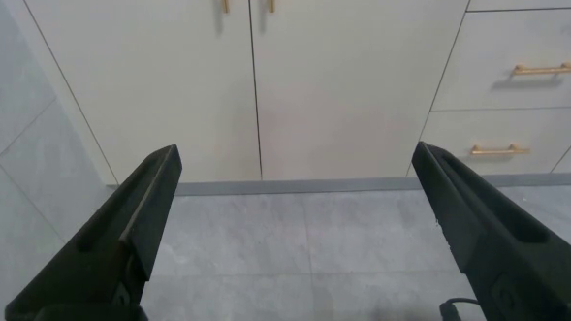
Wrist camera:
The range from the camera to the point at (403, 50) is 0.663 meters.
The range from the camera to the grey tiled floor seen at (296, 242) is 0.929 meters.
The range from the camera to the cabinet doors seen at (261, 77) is 0.697 meters.
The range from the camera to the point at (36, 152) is 0.648 meters.
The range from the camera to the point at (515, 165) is 0.927 meters.
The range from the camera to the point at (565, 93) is 0.760 meters.
